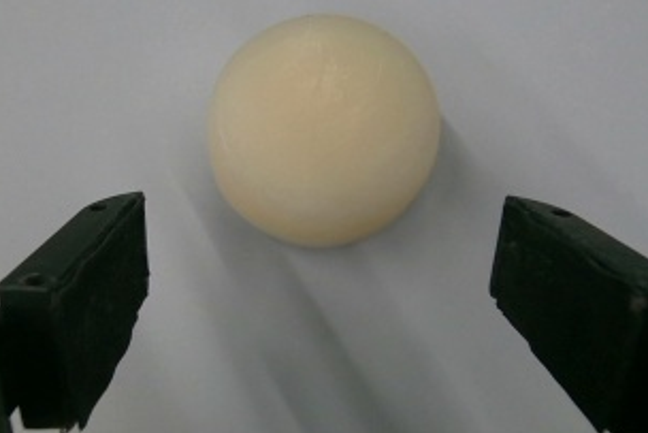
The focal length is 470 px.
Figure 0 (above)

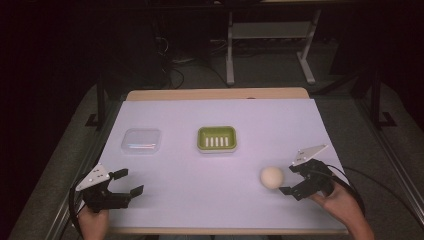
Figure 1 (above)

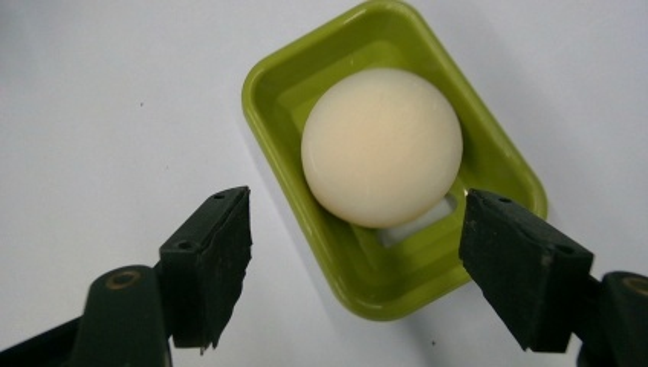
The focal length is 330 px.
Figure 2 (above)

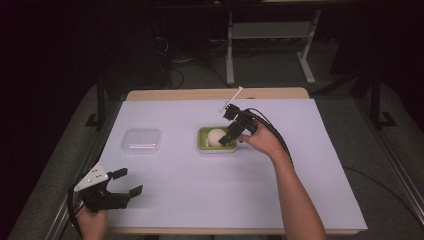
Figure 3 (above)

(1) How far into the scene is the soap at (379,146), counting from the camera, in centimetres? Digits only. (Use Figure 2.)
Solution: 12.9
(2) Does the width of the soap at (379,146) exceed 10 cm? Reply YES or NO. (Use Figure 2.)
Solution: NO.
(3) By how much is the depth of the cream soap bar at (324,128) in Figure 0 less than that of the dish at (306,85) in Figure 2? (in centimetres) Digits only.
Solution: 4.9
